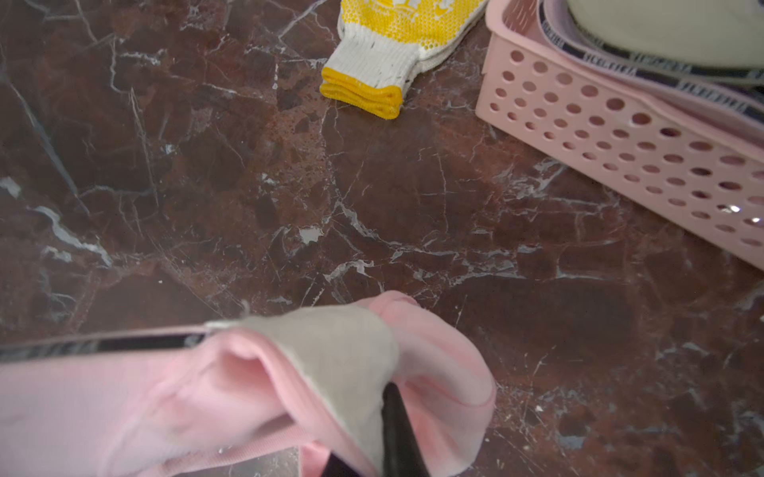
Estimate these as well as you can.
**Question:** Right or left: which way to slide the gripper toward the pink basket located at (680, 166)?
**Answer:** Hmm, right.

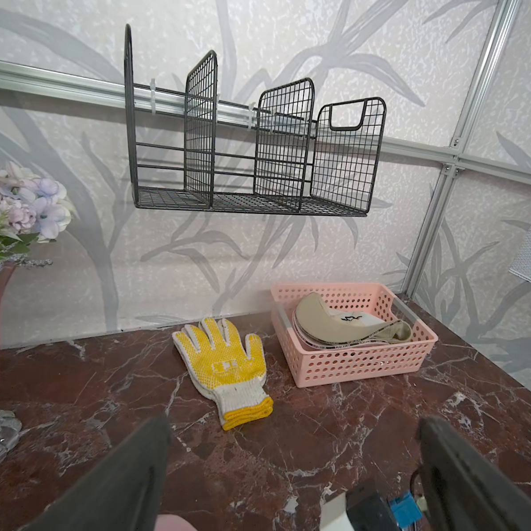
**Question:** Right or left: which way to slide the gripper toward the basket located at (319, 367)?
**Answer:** Hmm, right.

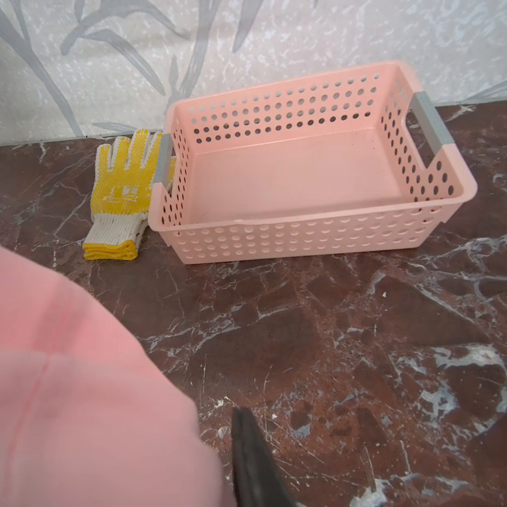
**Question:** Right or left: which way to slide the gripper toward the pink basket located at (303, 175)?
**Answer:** Hmm, right.

